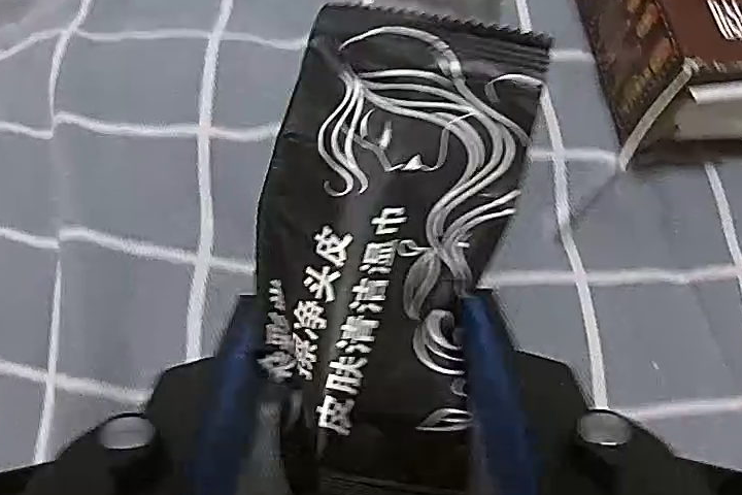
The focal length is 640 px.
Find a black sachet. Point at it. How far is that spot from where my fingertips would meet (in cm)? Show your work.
Where the fingertips would meet: pixel (361, 327), depth ~ 13.1 cm
Black sachet: pixel (388, 200), depth ~ 12.4 cm
Ahead = object depth - fingertip depth = 12.4 - 13.1 = -0.7 cm
Right of the fingertips ~ 0.5 cm
Down from the fingertips ~ -2.7 cm
Distance = sqrt(ahead**2 + right**2 + down**2) = sqrt((-0.7)**2 + 0.5**2 + (-2.7)**2) = 2.8 cm
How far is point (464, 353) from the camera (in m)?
0.103
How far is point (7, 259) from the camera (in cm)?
14.6
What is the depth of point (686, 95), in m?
0.140
